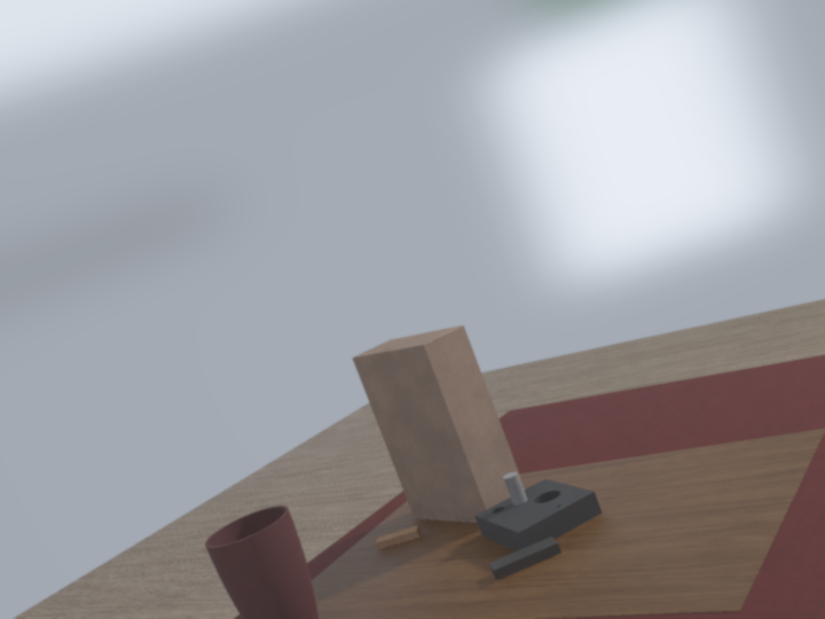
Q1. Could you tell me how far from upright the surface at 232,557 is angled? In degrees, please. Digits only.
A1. 1

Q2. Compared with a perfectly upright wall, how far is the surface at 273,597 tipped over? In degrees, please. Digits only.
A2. 7

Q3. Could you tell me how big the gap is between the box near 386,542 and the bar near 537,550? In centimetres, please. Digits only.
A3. 18.4

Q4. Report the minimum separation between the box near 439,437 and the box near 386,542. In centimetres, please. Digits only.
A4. 2.8

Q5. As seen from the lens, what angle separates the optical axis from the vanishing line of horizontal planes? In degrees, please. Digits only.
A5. 6

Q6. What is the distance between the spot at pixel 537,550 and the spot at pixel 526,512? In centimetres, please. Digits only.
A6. 7.0

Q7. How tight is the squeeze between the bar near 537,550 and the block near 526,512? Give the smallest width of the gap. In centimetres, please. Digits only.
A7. 0.8

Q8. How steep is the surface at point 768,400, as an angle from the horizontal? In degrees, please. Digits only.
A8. 0

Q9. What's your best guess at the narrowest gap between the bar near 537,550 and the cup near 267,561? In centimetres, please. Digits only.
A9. 17.5

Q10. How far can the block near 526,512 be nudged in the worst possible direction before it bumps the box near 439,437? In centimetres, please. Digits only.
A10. 1.7

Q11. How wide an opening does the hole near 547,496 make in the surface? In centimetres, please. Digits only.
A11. 2.9

